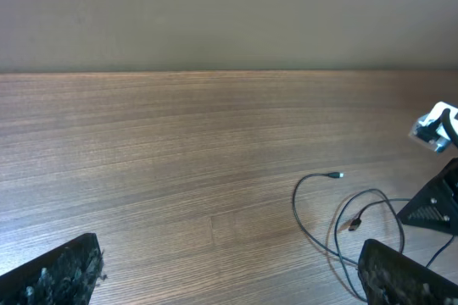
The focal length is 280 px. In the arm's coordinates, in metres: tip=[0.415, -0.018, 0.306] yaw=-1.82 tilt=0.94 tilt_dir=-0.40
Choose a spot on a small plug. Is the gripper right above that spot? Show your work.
Small plug: at (354, 224)
Going straight down, the gripper lands at: (183, 281)
Gap right in the image ≈ 0.284 m
Gap up in the image ≈ 0.092 m
Image right, in the arm's axes = (cos(yaw), sin(yaw)) = (cos(-1.82), sin(-1.82)) = (-0.247, -0.969)
Image up, in the arm's axes = (-sin(yaw), cos(yaw)) = (0.969, -0.247)
Move = gap right × image right + gap up × image up = 0.284 × (-0.247, -0.969) + 0.092 × (0.969, -0.247) = (0.019, -0.298) m
Target = tip + move = (0.415, -0.018) + (0.019, -0.298) = (0.434, -0.316) m
Length of the move = √(0.019² + (-0.298)²) = 0.299 m
Lined up (within 0.02 m)? 0.299 ≥ 0.02, so no
